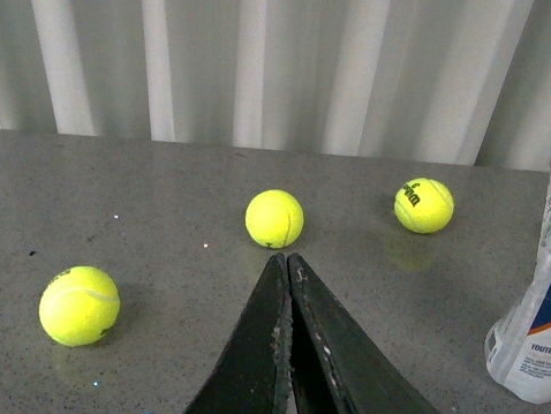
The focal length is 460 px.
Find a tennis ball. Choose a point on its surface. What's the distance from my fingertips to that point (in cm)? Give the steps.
Where the fingertips would meet: pixel (277, 273), depth ~ 10.2 cm
Tennis ball: pixel (80, 302), depth ~ 38.6 cm
Ahead = object depth - fingertip depth = 38.6 - 10.2 = 28.4 cm
Right of the fingertips ~ -14.1 cm
Down from the fingertips ~ 8.5 cm
Straight-line distance = sqrt(ahead**2 + right**2 + down**2) = sqrt(28.4**2 + (-14.1)**2 + 8.5**2) = 32.8 cm
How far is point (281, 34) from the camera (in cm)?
65.4
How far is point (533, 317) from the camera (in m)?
0.349
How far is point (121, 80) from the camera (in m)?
0.742
